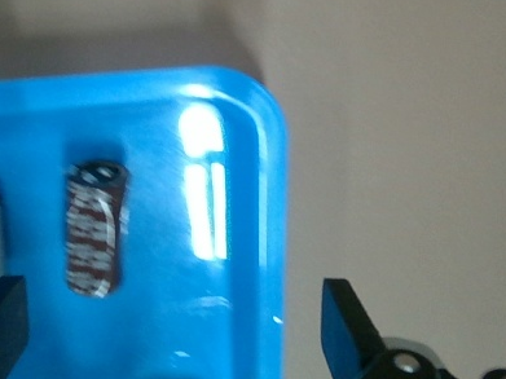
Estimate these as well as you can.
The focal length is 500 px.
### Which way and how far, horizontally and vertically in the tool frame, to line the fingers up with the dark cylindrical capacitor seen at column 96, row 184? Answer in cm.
left 3.9 cm, up 2.6 cm

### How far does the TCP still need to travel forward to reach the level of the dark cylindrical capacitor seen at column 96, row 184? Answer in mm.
approximately 64 mm

